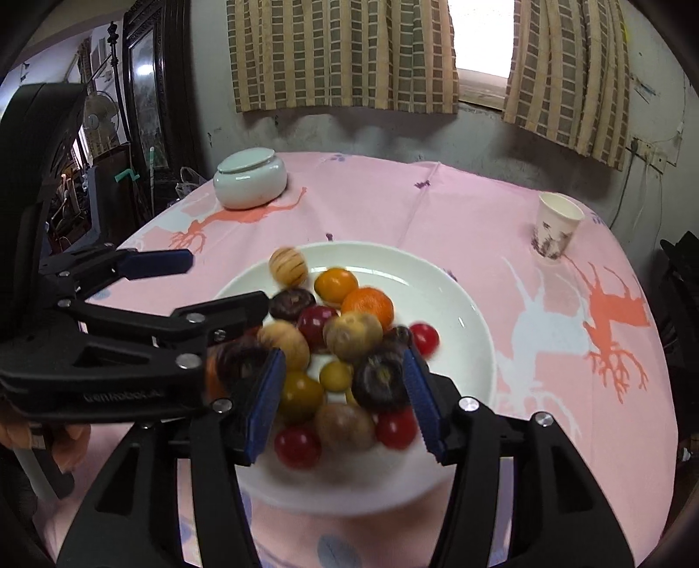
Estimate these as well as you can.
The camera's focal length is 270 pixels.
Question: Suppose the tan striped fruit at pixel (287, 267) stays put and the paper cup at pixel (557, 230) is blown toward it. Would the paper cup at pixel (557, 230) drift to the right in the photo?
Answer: no

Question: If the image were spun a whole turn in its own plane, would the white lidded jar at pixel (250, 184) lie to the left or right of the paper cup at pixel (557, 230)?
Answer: left

